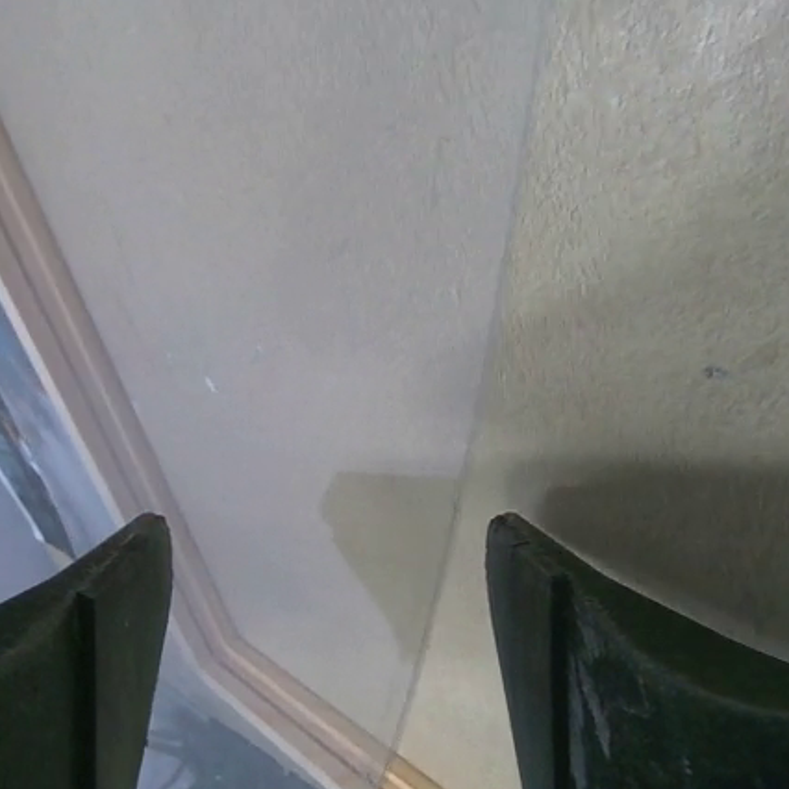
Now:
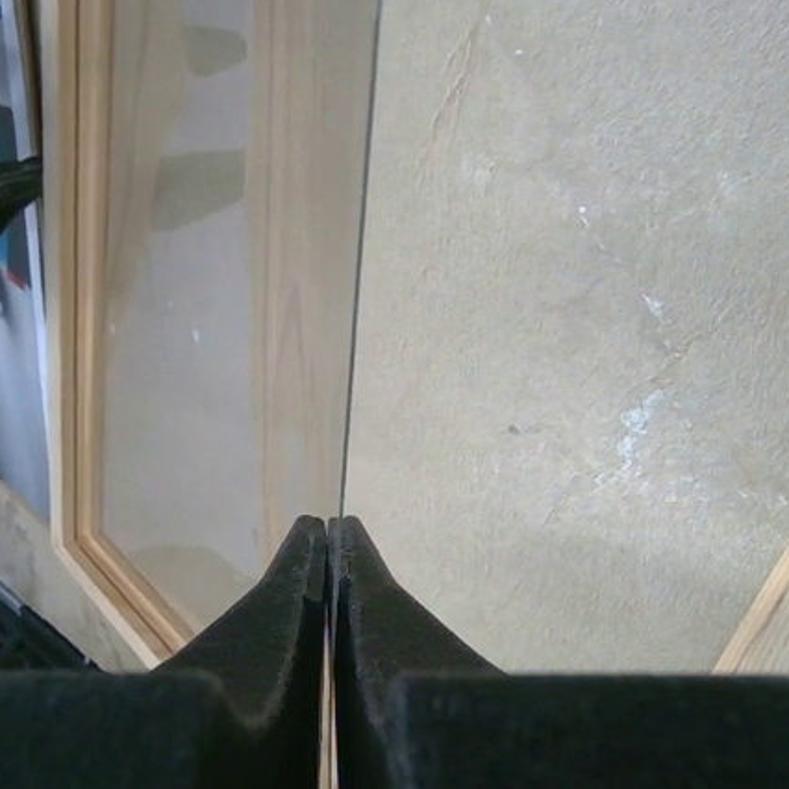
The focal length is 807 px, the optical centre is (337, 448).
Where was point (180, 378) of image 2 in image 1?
[221, 444]
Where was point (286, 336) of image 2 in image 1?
[301, 345]
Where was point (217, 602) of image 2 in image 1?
[381, 705]
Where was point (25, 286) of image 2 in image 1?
[49, 391]
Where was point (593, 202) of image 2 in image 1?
out of view
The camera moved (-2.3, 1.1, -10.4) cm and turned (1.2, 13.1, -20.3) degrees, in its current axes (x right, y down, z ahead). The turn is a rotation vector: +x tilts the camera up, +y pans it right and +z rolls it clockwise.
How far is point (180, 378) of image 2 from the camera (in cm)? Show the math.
In image 1: (221, 444)
Lens distortion: small
With the camera's turn undone = (221, 444) rotated by (-1.2, -13.1, 20.3) degrees = (33, 385)
Shift in x = 33 − 180 = -147 px
Pixels from centre = 33 − 337 = -304 px
Depth = (focal length × move right − pixels from centre × move ahead) ÷ shift = (807 × (-2.3) − (-304) × (-10.4)) ÷ (-147) = (-1856.1 − 3161.6) ÷ (-147) = -5017.7 ÷ (-147) = 34.1 cm
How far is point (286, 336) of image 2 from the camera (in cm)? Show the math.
In image 1: (301, 345)
Lens distortion: small
With the camera's turn undone = (301, 345) rotated by (-1.2, -13.1, 20.3) degrees = (152, 320)
Shift in x = 152 − 286 = -134 px
Pixels from centre = 152 − 337 = -185 px
Depth = (focal length × move right − pixels from centre × move ahead) ÷ shift = (807 × (-2.3) − (-185) × (-10.4)) ÷ (-134) = (-1856.1 − 1924) ÷ (-134) = -3780.1 ÷ (-134) = 28.2 cm
